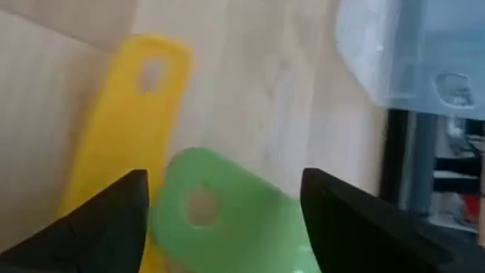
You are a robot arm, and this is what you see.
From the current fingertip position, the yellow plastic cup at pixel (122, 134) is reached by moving 30mm left, 10mm up and 14mm forward.
